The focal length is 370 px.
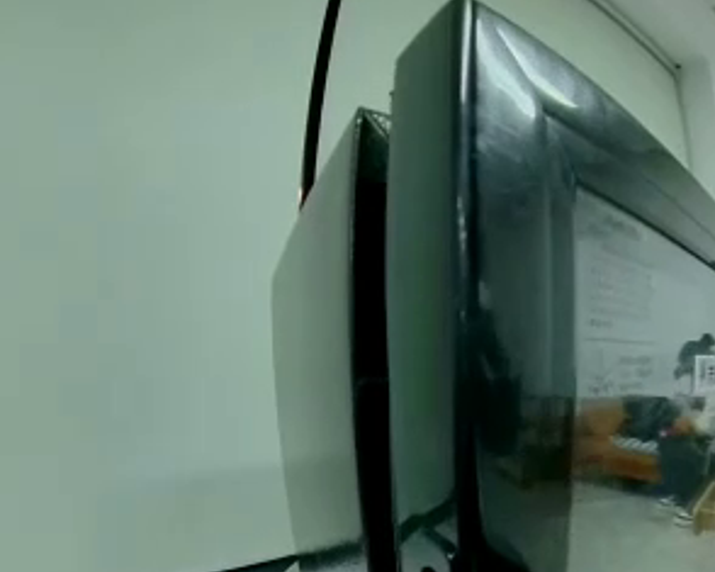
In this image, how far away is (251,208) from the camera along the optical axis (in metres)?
0.824

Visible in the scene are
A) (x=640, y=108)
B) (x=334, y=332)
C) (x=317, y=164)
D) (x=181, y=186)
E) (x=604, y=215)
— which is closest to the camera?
(x=604, y=215)

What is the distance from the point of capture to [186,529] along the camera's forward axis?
65.9 cm

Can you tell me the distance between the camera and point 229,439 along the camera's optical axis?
2.375 feet

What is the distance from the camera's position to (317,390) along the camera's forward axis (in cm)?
16.8

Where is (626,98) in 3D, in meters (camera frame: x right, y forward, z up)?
(1.030, 1.315, 0.892)

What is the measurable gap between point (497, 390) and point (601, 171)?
0.294ft

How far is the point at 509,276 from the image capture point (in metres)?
0.093

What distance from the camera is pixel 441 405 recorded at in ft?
0.286

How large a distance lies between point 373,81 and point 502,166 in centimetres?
100.6

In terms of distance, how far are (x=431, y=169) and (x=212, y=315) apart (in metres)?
0.733

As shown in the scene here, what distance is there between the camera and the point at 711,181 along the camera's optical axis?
1.312 metres

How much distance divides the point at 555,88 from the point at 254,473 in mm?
804

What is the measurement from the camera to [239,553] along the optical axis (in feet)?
2.207

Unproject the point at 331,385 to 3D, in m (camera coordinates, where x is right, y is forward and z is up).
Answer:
(-0.011, 0.149, -0.039)

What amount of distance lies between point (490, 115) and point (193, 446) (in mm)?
787

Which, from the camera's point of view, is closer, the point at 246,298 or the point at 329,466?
the point at 329,466

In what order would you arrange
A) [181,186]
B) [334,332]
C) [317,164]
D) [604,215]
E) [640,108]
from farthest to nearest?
[640,108] → [317,164] → [181,186] → [334,332] → [604,215]

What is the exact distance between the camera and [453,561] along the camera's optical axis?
2.89 inches

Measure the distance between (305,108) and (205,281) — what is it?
1.439 feet

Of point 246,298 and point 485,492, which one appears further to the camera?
point 246,298

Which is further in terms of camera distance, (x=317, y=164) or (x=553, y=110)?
(x=317, y=164)

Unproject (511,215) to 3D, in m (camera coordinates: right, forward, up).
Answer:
(0.040, 0.097, 0.021)
